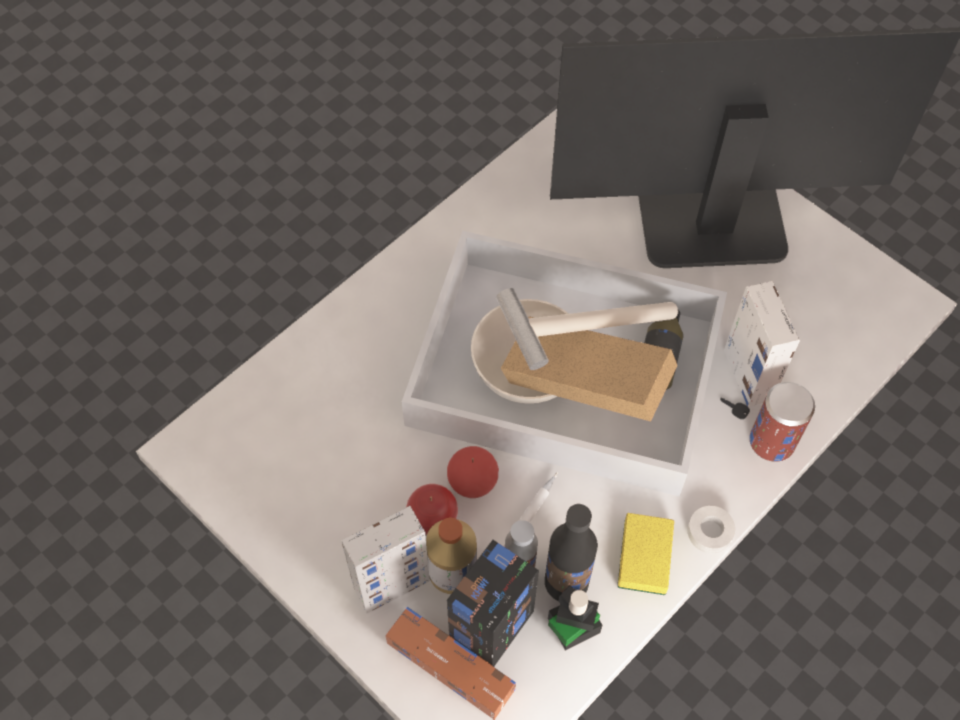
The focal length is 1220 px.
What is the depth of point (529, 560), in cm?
157.7
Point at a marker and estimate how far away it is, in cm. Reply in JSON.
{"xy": [538, 501], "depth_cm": 168.1}
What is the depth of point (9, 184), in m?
3.06
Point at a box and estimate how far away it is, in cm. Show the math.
Position in the image: (597, 371)
Opposite edges: (579, 401), (597, 333)
Span in the image = sqrt((597 - 579)^2 + (401 - 333)^2) = 70 px
Actual span ≈ 9.7 cm
Depth = focal length * actual span / span in the image = 1220 * 9.7 / 70 = 169.1 cm
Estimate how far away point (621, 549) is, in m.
1.66
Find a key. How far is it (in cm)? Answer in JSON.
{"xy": [737, 409], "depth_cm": 176.3}
